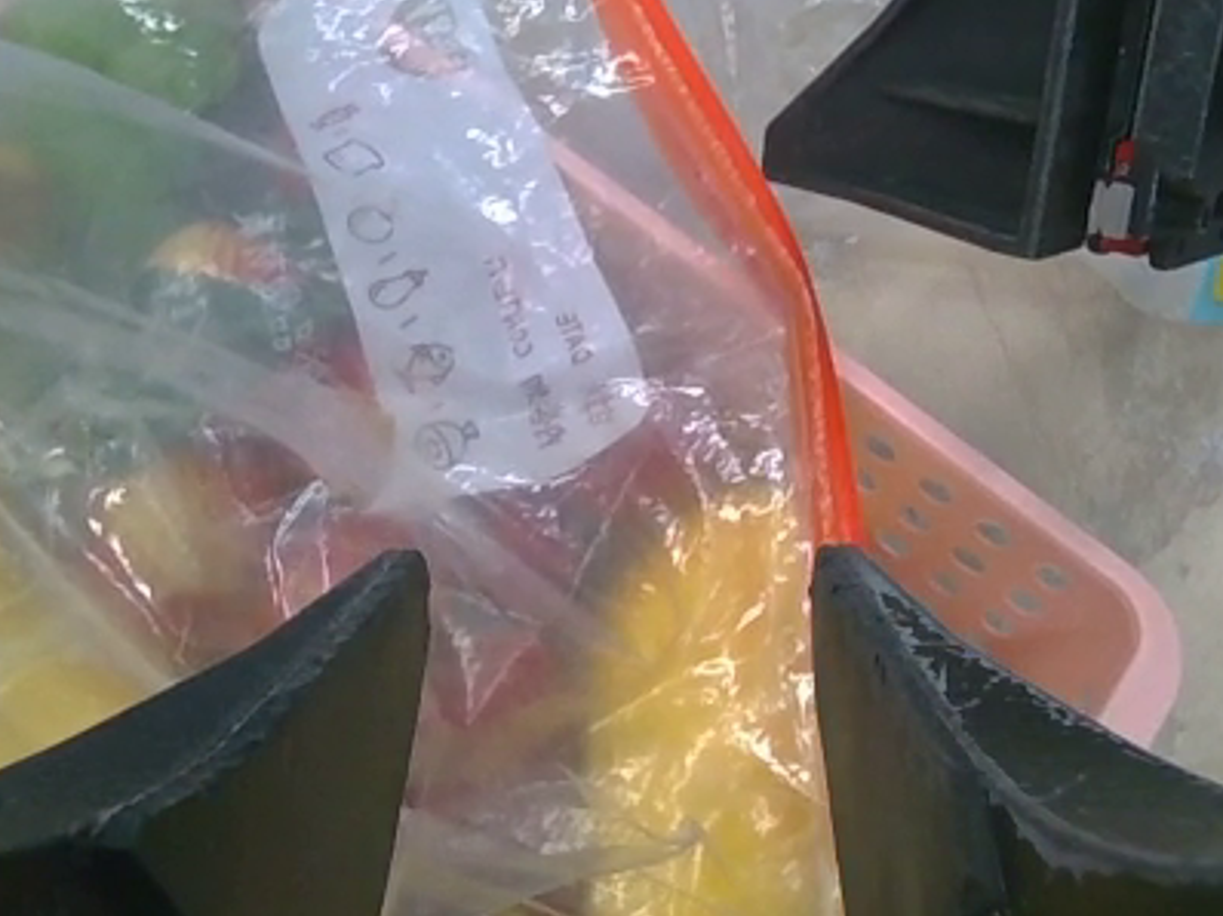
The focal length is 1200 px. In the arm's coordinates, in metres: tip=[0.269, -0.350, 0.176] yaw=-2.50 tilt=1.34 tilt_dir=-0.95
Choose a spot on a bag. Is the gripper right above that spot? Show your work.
Bag: at (198, 253)
Where the gripper would land: (587, 725)
Error right in the picture ≈ -0.083 m
Error up in the picture ≈ 0.089 m
Picture right, in the arm's axes = (cos(yaw), sin(yaw)) = (cos(-2.50), sin(-2.50)) = (-0.801, -0.598)
Picture up, in the arm's axes = (-sin(yaw), cos(yaw)) = (0.598, -0.801)
Move = error right × picture right + error up × picture up = -0.083 × (-0.801, -0.598) + 0.089 × (0.598, -0.801) = (0.120, -0.022) m
Goal = tip + move = (0.269, -0.350) + (0.120, -0.022) = (0.389, -0.372) m
Length of the move = √(0.120² + (-0.022)²) = 0.122 m
Lined up (within 0.02 m)? 0.122 ≥ 0.02, so no
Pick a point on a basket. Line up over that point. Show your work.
Basket: at (1030, 591)
Where the gripper would land: (587, 725)
Error right in the picture ≈ 0.093 m
Error up in the picture ≈ 0.032 m
Picture right, in the arm's axes = (cos(yaw), sin(yaw)) = (cos(-2.50), sin(-2.50)) = (-0.801, -0.598)
Picture up, in the arm's axes = (-sin(yaw), cos(yaw)) = (0.598, -0.801)
Move = error right × picture right + error up × picture up = 0.093 × (-0.801, -0.598) + 0.032 × (0.598, -0.801) = (-0.055, -0.081) m
Goal = tip + move = (0.269, -0.350) + (-0.055, -0.081) = (0.214, -0.431) m
Length of the move = √((-0.055)² + (-0.081)²) = 0.098 m
Lined up already (within 0.02 m)? 0.098 ≥ 0.02, so no
